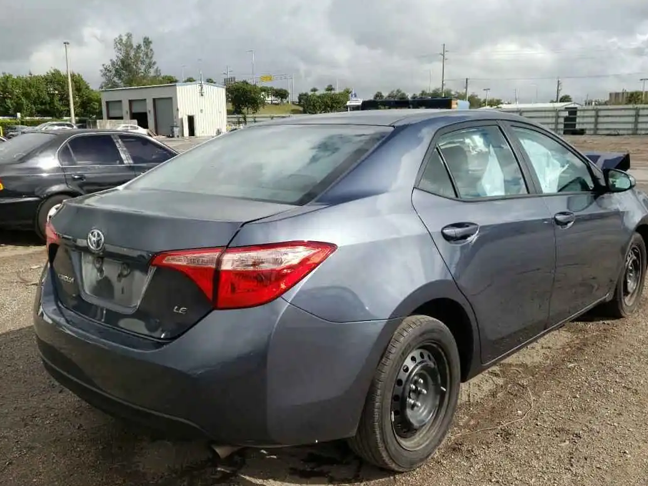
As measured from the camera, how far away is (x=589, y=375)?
3883 millimetres

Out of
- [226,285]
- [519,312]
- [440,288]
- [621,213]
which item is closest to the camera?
[226,285]

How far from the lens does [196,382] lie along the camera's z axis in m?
2.26

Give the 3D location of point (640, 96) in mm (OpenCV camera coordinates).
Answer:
(39755, -18402, 78118)

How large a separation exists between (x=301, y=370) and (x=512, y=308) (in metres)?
1.45

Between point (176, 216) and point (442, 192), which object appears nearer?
point (176, 216)

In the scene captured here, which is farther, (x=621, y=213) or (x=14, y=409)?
(x=621, y=213)

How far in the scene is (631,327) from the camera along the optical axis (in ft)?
15.6

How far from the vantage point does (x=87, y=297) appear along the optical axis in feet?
8.83

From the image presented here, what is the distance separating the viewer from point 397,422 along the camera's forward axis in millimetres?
2766

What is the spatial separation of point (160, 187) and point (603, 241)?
2883mm

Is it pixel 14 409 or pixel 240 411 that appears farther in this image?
pixel 14 409

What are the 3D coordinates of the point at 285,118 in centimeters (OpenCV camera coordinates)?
(-23, -76, 389)

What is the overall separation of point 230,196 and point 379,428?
118 cm

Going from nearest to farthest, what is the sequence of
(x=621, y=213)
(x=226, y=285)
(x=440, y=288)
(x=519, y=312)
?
(x=226, y=285)
(x=440, y=288)
(x=519, y=312)
(x=621, y=213)

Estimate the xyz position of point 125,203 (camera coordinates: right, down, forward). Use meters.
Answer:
(-0.86, -0.17, 2.76)

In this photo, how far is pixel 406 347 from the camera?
2615mm

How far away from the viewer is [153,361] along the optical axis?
2.32 m

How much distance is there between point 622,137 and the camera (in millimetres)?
39044

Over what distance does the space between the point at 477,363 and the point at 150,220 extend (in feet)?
5.71

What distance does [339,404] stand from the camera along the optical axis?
8.00 feet

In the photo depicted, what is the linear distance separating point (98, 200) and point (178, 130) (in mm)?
60082

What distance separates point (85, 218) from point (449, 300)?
165cm
